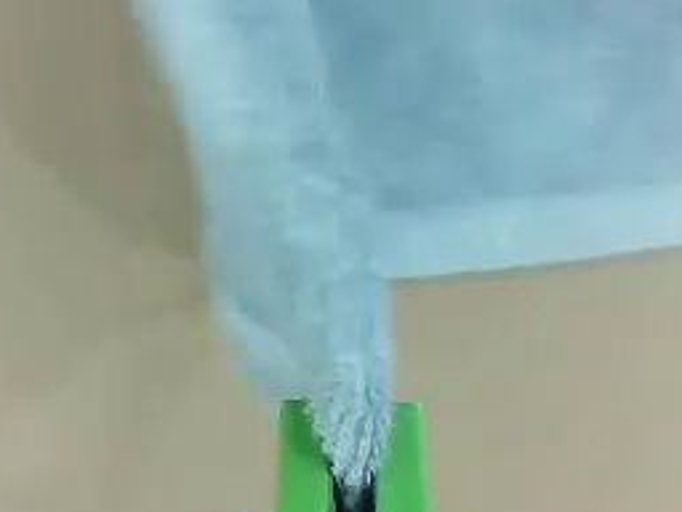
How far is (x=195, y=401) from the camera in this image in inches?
10.28

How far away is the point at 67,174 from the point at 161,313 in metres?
0.04

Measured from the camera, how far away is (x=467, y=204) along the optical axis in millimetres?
251

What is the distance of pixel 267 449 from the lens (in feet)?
0.89

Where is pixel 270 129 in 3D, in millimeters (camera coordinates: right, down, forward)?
(-10, -18, 134)

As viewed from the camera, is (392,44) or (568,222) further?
(568,222)

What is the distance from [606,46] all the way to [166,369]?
0.474 ft

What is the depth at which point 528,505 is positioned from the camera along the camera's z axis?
29.5 centimetres

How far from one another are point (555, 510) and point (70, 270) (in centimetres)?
16.9

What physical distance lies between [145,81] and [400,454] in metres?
0.13

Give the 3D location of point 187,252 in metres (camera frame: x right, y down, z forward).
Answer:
(-0.039, -0.001, 0.244)

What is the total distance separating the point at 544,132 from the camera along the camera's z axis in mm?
247

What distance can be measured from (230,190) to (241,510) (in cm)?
16.6

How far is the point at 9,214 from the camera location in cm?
23.3

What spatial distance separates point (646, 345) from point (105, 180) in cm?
16.3

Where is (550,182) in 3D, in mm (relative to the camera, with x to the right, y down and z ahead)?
(56, -19, 253)

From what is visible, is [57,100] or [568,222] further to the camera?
[568,222]

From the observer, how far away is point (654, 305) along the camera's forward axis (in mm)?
275

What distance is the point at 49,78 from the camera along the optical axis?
222mm

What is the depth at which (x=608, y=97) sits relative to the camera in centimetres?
24.7
